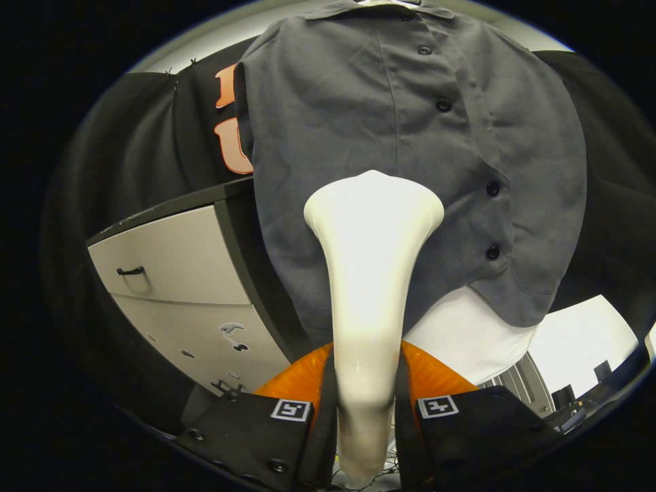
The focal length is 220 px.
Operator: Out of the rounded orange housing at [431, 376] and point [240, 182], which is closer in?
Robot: the rounded orange housing at [431, 376]
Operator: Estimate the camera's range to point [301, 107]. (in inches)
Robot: approx. 7.4 in
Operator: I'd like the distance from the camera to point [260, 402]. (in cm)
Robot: approx. 6.3 cm
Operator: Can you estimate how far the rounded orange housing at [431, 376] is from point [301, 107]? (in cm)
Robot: approx. 27.0 cm
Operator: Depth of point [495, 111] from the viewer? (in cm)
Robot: approx. 14.6 cm
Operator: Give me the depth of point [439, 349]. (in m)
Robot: approx. 0.246 m
